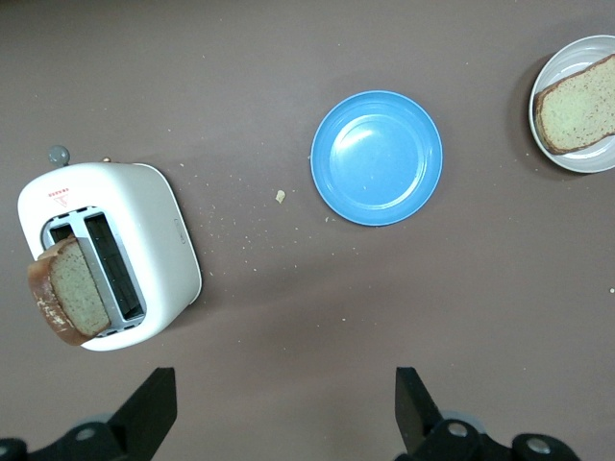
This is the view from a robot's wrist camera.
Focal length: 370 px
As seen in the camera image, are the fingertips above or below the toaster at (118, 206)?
below
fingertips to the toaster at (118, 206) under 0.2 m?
nope
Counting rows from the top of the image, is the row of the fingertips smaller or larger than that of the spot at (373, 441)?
smaller
